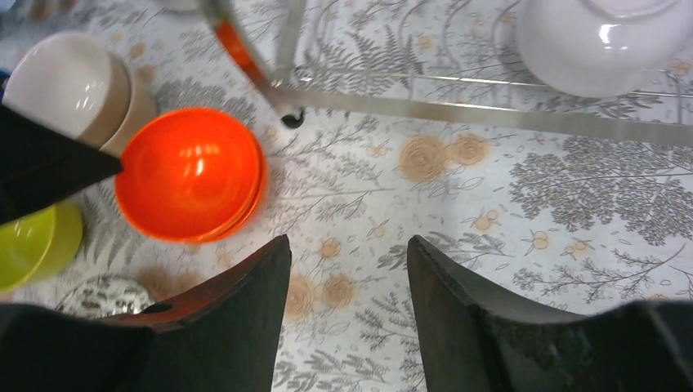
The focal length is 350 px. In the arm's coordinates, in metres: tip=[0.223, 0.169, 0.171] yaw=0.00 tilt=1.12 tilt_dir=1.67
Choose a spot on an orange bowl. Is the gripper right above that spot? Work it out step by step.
Orange bowl: at (189, 179)
Spot straight below the gripper: (388, 264)
Offset right in the picture ~ -0.165 m
Offset up in the picture ~ 0.072 m
Picture right, in the arm's axes = (cos(yaw), sin(yaw)) = (cos(0.00), sin(0.00)) = (1.000, 0.000)
Picture up, in the arm's axes = (-sin(yaw), cos(yaw)) = (0.000, 1.000)
Move = offset right * picture right + offset up * picture up = -0.165 * (1.000, 0.000) + 0.072 * (0.000, 1.000) = (-0.165, 0.072) m
New position = tip + move = (0.223, 0.169) + (-0.165, 0.072) = (0.058, 0.241) m
Distance to move = sqrt((-0.165)**2 + 0.072**2) = 0.180 m
Lined up (within 0.02 m)? 0.180 >= 0.02, so no
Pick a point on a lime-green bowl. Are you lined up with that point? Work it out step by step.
Lime-green bowl: at (39, 237)
Spot straight below the gripper: (388, 264)
Offset right in the picture ~ -0.367 m
Offset up in the picture ~ 0.031 m
Picture right, in the arm's axes = (cos(yaw), sin(yaw)) = (cos(0.00), sin(0.00)) = (1.000, 0.000)
Picture up, in the arm's axes = (-sin(yaw), cos(yaw)) = (0.000, 1.000)
Move = offset right * picture right + offset up * picture up = -0.367 * (1.000, 0.000) + 0.031 * (0.000, 1.000) = (-0.367, 0.031) m
New position = tip + move = (0.223, 0.169) + (-0.367, 0.031) = (-0.144, 0.200) m
Distance to move = sqrt((-0.367)**2 + 0.031**2) = 0.368 m
Lined up (within 0.02 m)? 0.368 >= 0.02, so no
